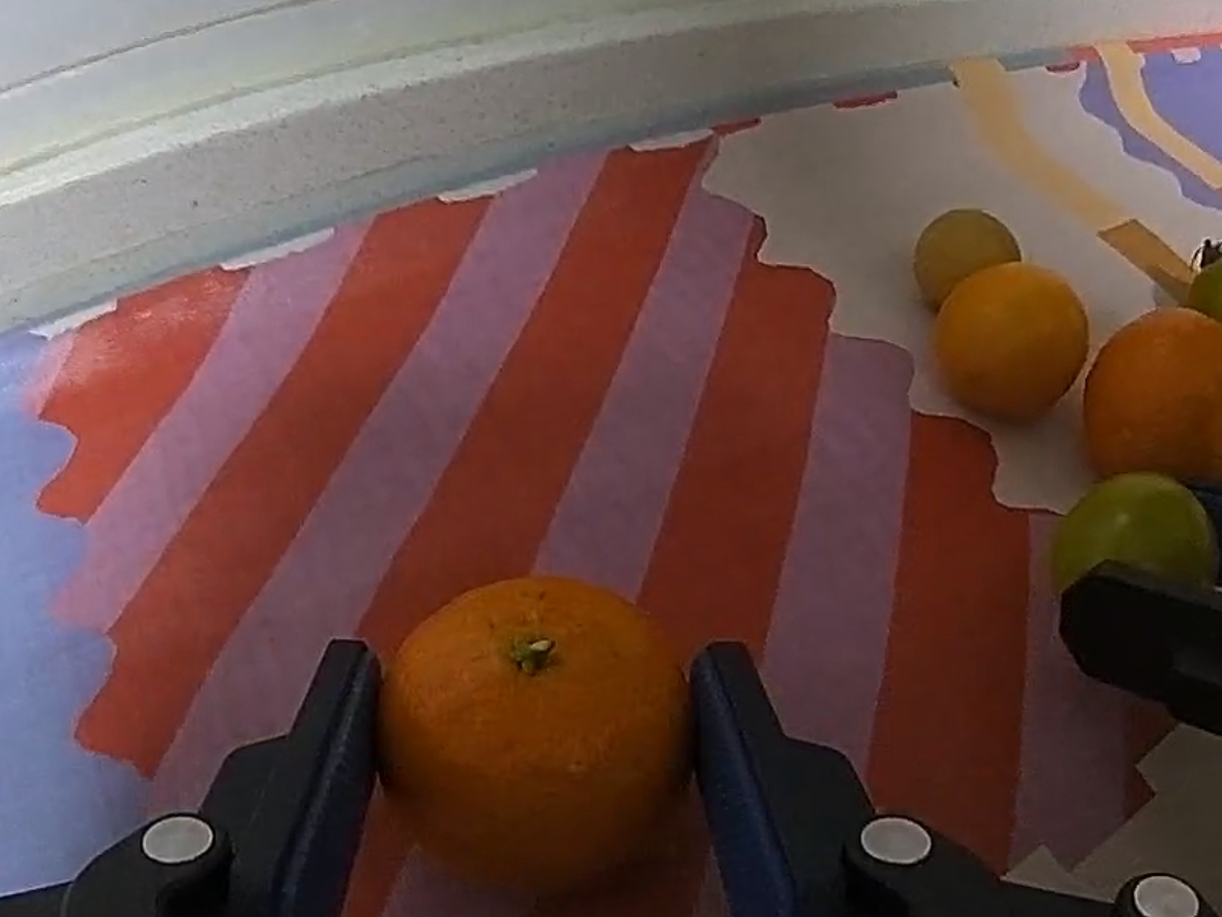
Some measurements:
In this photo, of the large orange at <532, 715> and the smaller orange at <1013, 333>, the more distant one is the smaller orange.
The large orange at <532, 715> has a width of 0.037 metres.
